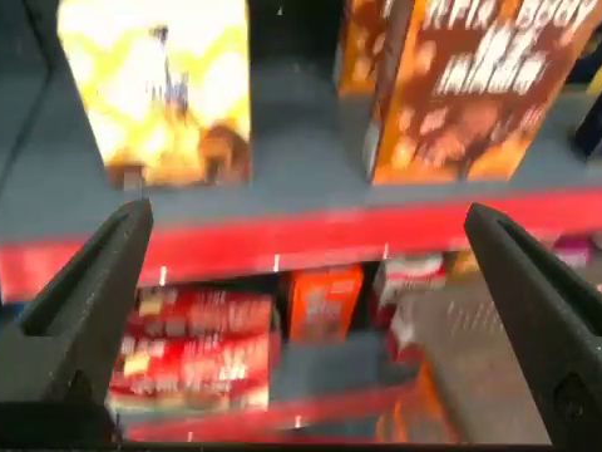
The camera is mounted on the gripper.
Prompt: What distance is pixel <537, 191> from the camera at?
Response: Roughly 14.9 in.

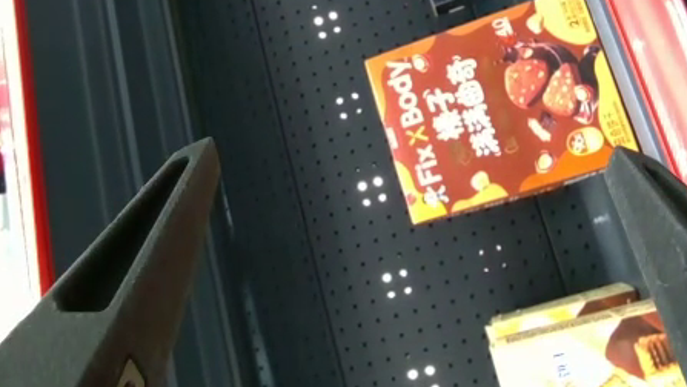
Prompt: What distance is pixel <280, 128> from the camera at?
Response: Roughly 25.7 in.

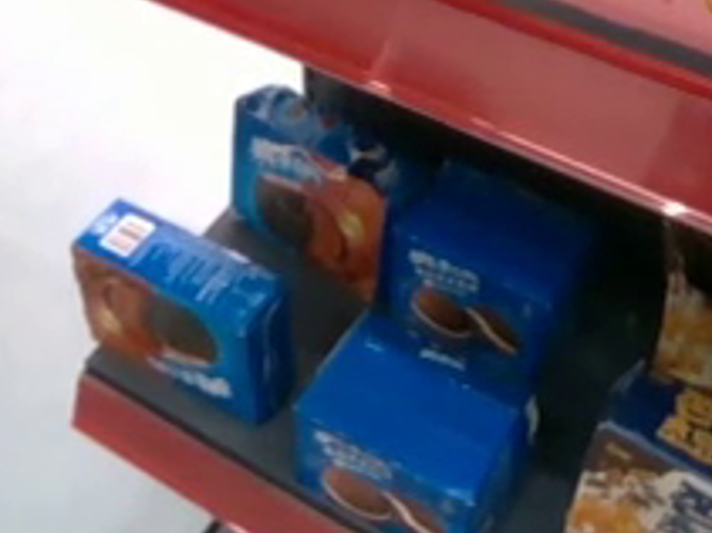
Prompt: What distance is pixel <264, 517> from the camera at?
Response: Roughly 26.3 in.

